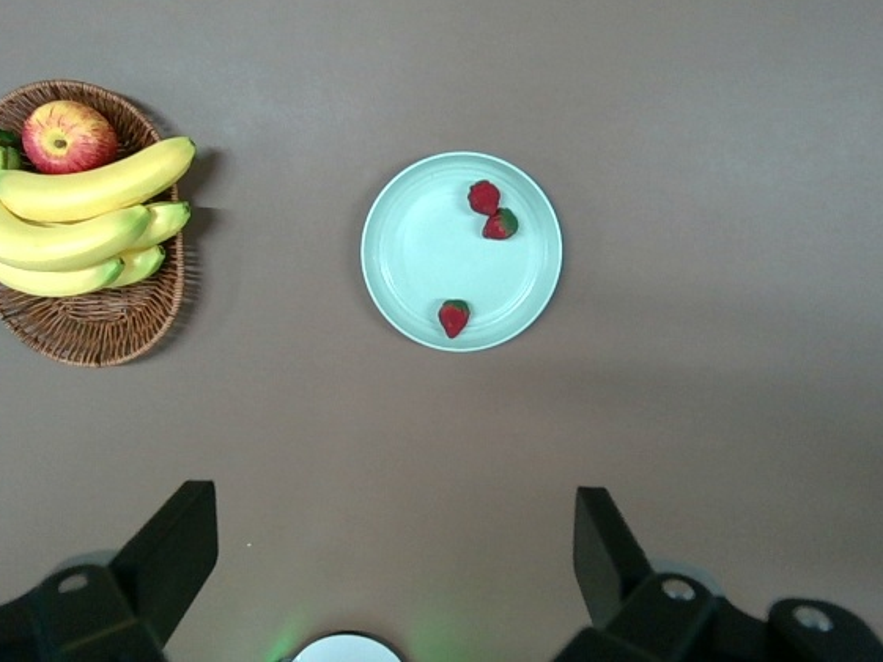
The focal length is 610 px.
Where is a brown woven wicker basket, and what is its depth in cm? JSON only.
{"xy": [106, 327], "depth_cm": 63.4}
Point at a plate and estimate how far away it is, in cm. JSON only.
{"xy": [427, 257], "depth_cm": 62.7}
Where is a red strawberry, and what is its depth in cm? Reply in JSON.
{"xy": [452, 315], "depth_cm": 61.3}
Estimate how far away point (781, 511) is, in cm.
67.8
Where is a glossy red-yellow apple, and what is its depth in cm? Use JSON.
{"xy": [68, 136], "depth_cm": 54.1}
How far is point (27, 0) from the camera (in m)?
0.588
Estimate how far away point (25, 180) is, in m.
0.538
